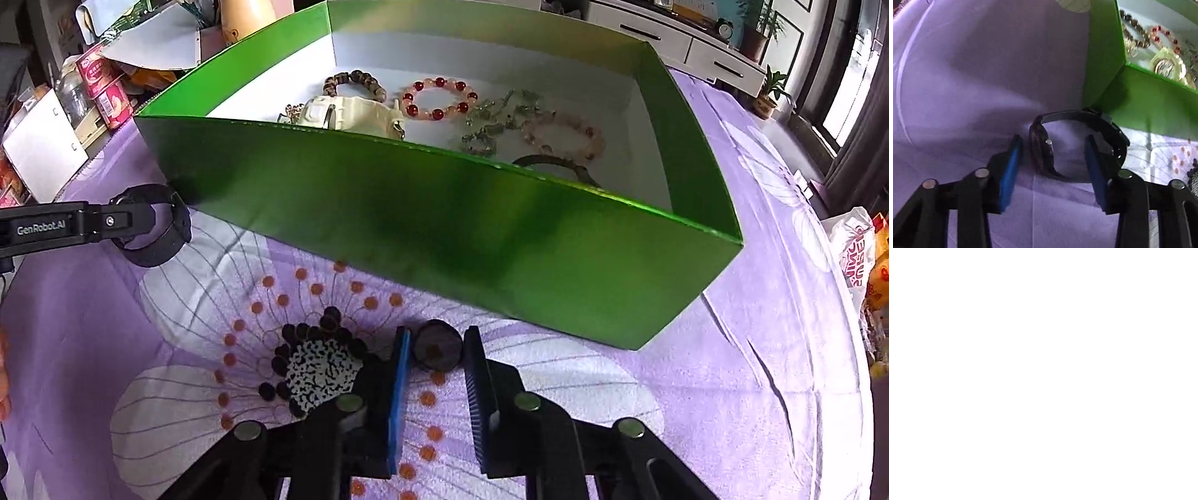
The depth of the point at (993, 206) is 7.0 cm.
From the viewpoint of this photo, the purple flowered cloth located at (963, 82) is 14.2 cm away.
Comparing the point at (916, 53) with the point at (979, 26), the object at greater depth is the point at (979, 26).
